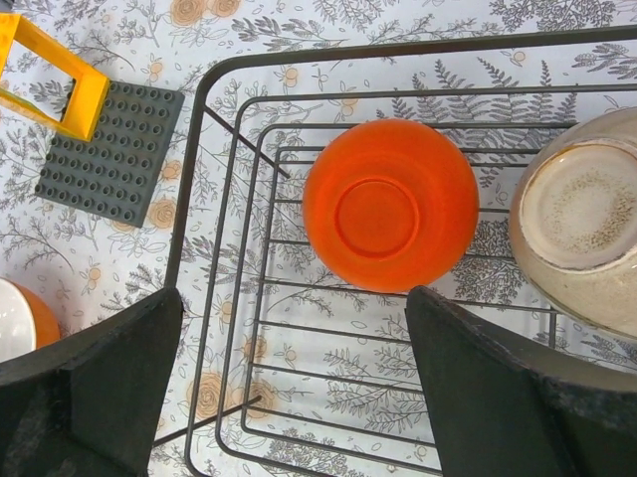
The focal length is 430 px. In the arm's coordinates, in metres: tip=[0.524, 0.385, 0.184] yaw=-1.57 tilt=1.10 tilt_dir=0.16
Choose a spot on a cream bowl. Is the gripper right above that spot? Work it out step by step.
Cream bowl: pixel (612, 218)
Where the gripper would land: (370, 313)
Error right in the image ~ 0.119 m
Error up in the image ~ 0.033 m
Image right, in the arm's axes = (cos(yaw), sin(yaw)) = (cos(-1.57), sin(-1.57)) = (0.001, -1.000)
Image up, in the arm's axes = (-sin(yaw), cos(yaw)) = (1.000, 0.001)
Move = error right * image right + error up * image up = 0.119 * (0.001, -1.000) + 0.033 * (1.000, 0.001) = (0.033, -0.119) m
New position = tip + move = (0.524, 0.385) + (0.033, -0.119) = (0.557, 0.266) m
Distance to move = sqrt(0.033**2 + (-0.119)**2) = 0.123 m
Lined up (within 0.02 m)? 0.123 >= 0.02, so no
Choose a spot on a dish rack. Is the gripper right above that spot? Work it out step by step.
Dish rack: pixel (269, 163)
Where the gripper would land: (370, 313)
Error right in the image ~ -0.065 m
Error up in the image ~ 0.111 m
Image right, in the arm's axes = (cos(yaw), sin(yaw)) = (cos(-1.57), sin(-1.57)) = (0.001, -1.000)
Image up, in the arm's axes = (-sin(yaw), cos(yaw)) = (1.000, 0.001)
Move = error right * image right + error up * image up = -0.065 * (0.001, -1.000) + 0.111 * (1.000, 0.001) = (0.111, 0.065) m
New position = tip + move = (0.524, 0.385) + (0.111, 0.065) = (0.635, 0.450) m
Distance to move = sqrt(0.111**2 + 0.065**2) = 0.129 m
Lined up (within 0.02 m)? 0.129 >= 0.02, so no
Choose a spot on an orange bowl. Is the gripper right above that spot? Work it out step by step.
Orange bowl: pixel (389, 191)
Where the gripper would land: (370, 313)
Error right in the image ~ 0.027 m
Error up in the image ~ 0.061 m
Image right, in the arm's axes = (cos(yaw), sin(yaw)) = (cos(-1.57), sin(-1.57)) = (0.001, -1.000)
Image up, in the arm's axes = (-sin(yaw), cos(yaw)) = (1.000, 0.001)
Move = error right * image right + error up * image up = 0.027 * (0.001, -1.000) + 0.061 * (1.000, 0.001) = (0.061, -0.027) m
New position = tip + move = (0.524, 0.385) + (0.061, -0.027) = (0.585, 0.358) m
Distance to move = sqrt(0.061**2 + (-0.027)**2) = 0.067 m
Lined up (within 0.02 m)? 0.067 >= 0.02, so no
